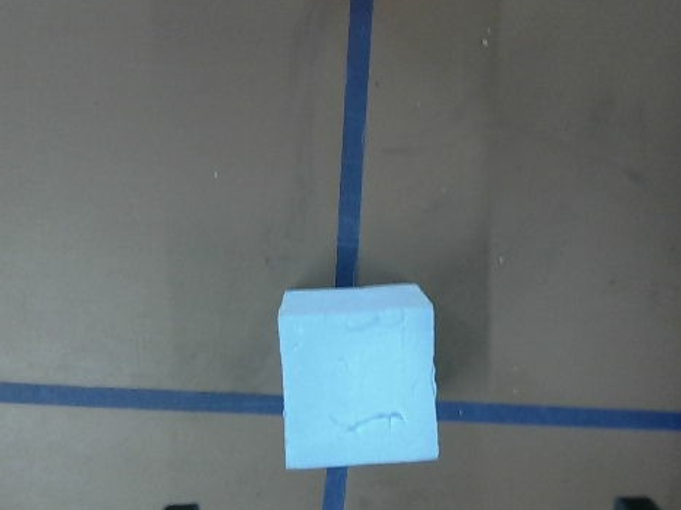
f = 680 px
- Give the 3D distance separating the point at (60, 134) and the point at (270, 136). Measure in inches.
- It comes to 4 in.
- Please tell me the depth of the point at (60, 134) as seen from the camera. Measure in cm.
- I'd say 30 cm.
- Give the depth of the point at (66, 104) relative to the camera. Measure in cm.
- Roughly 30 cm.
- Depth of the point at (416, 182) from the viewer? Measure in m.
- It's roughly 0.31 m from the lens.
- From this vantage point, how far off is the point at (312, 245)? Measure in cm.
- Its depth is about 31 cm.
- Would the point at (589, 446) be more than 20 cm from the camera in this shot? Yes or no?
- Yes
